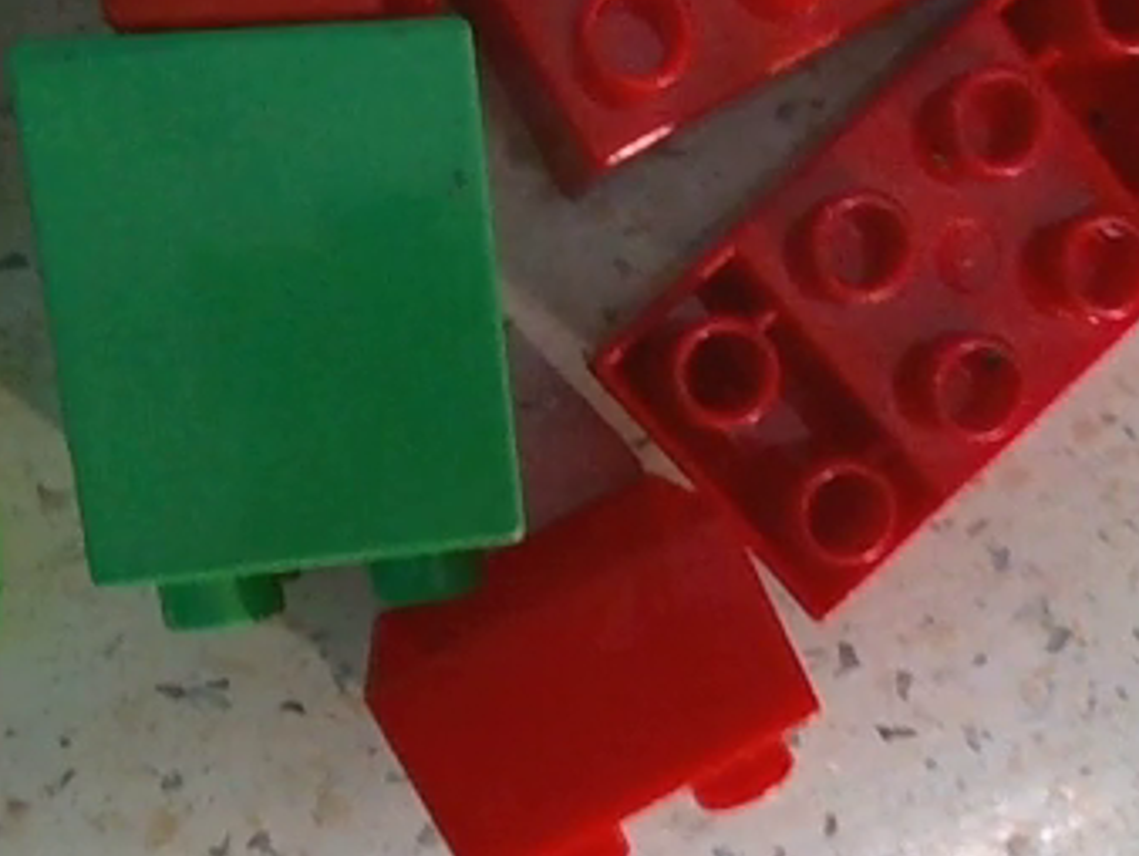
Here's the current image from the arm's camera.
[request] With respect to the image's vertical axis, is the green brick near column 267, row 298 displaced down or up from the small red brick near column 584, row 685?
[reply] up
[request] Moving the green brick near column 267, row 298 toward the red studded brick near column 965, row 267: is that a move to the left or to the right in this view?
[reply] right
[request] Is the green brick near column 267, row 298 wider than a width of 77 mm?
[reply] No.
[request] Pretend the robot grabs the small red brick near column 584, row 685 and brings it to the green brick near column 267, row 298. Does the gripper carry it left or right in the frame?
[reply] left
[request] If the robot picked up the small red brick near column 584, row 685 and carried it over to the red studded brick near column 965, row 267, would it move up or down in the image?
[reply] up
